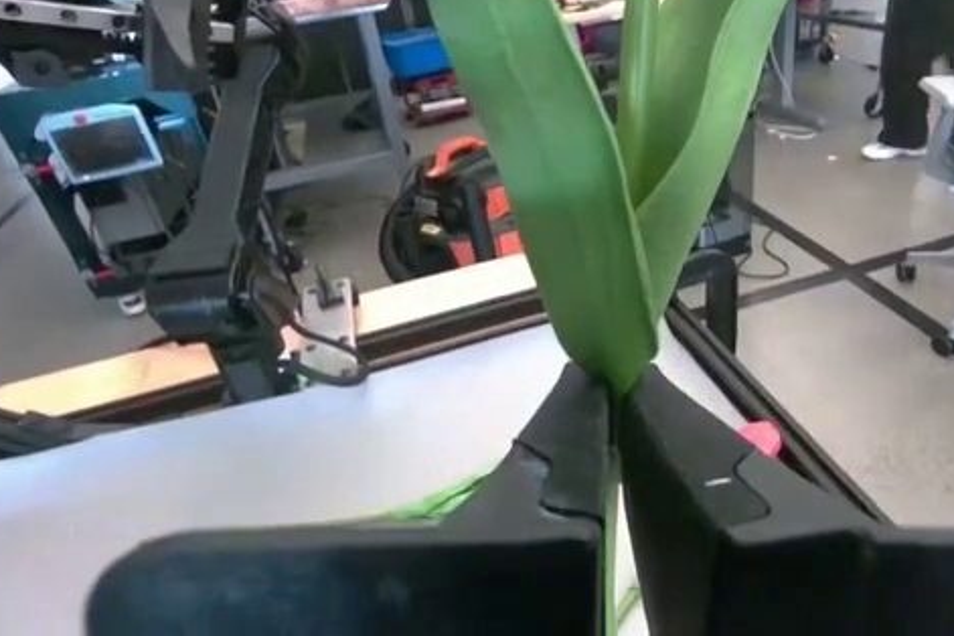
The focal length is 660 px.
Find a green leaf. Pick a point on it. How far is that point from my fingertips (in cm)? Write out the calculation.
Where the fingertips would meet: at (619, 387), depth ≈ 10.9 cm
Green leaf: at (515, 55), depth ≈ 9.1 cm
Ahead = object depth - fingertip depth = 9.1 - 10.9 = -1.8 cm
Right of the fingertips ≈ -1.6 cm
Down from the fingertips ≈ -4.9 cm
Straight-line distance = √(ahead² + right² + down²) = √((-1.8)² + (-1.6)² + (-4.9)²) = 5.5 cm
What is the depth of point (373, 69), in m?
2.57
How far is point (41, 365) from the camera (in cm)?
218.9
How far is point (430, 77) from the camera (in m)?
3.78
